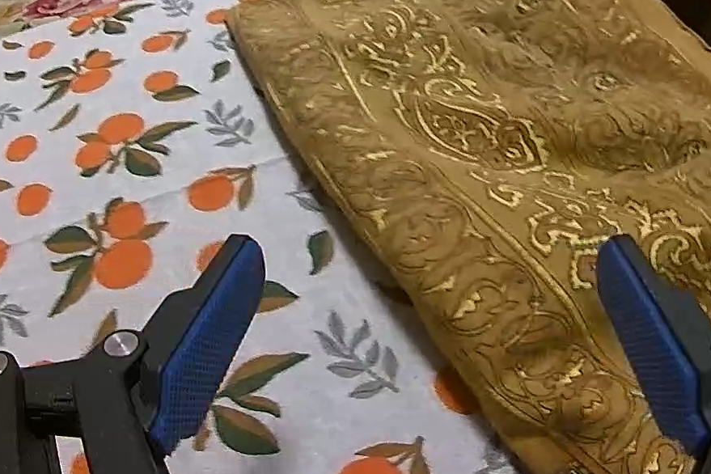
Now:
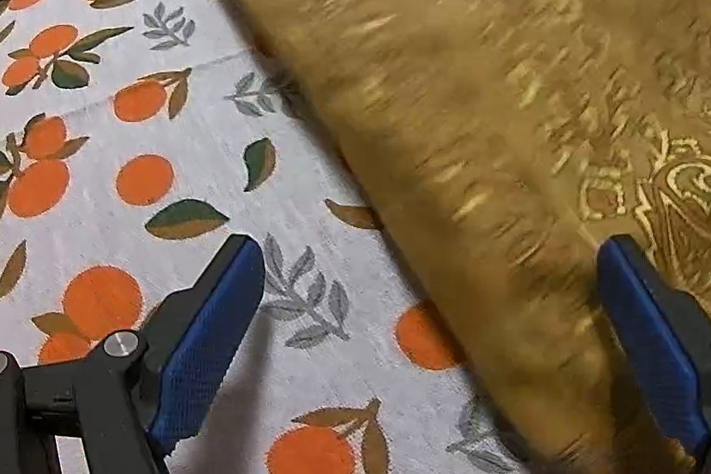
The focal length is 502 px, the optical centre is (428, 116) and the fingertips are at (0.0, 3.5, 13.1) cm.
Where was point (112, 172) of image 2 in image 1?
[192, 254]
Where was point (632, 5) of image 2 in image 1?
[615, 109]
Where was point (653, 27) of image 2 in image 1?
[633, 127]
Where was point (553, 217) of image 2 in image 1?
[540, 302]
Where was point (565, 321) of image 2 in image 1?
[548, 384]
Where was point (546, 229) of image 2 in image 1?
[531, 314]
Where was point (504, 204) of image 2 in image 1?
[498, 297]
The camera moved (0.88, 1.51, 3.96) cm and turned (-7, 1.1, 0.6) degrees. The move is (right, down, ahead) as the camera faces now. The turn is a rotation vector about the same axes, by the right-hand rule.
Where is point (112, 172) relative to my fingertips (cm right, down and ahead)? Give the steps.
Same point in image 1: (192, 254)
Lens distortion: too large to triangulate
Depth by eye ≈ 14.3 cm
Right of the camera ≈ -10.5 cm
Down from the camera ≈ 1.9 cm
From the fingertips = (right, down, depth) − fingertips = (-10.5, 1.9, 14.3) − (0.0, 3.5, 13.1) = (-10.5, -1.6, 1.2) cm
Would the fingertips close on that exact spot? no
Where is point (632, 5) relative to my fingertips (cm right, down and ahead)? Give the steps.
Same point in image 1: (615, 109)
Lens distortion: too large to triangulate
Depth by eye ≈ 20.7 cm
Right of the camera ≈ 9.1 cm
Down from the camera ≈ -5.0 cm
From the fingertips = (right, down, depth) − fingertips = (9.1, -5.0, 20.7) − (0.0, 3.5, 13.1) = (9.1, -8.5, 7.6) cm
Would the fingertips close on that exact spot? no
